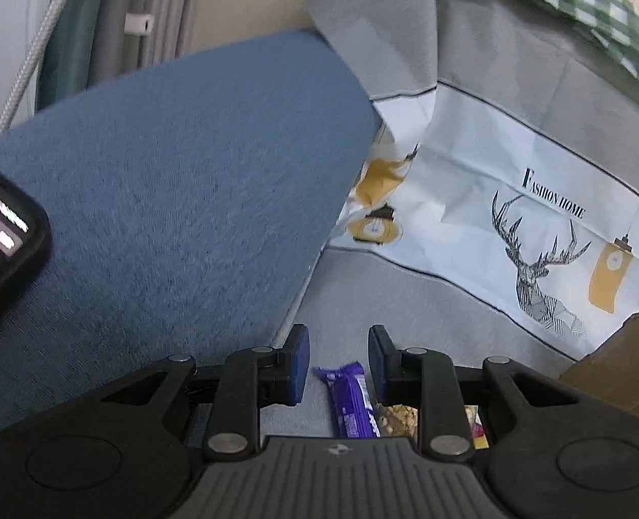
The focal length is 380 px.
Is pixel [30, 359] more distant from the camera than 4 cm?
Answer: yes
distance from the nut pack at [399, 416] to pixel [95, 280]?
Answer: I get 22.3 cm.
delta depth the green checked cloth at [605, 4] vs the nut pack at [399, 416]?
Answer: Roughly 6.7 cm.
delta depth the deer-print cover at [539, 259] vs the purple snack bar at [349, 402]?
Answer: Roughly 22.9 cm farther from the camera.
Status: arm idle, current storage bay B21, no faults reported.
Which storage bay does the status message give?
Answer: The status message gives storage bay B21.
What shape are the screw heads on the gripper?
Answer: Round
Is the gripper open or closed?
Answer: The gripper is open.
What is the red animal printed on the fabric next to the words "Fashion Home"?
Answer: It's a deer, but black, not red.
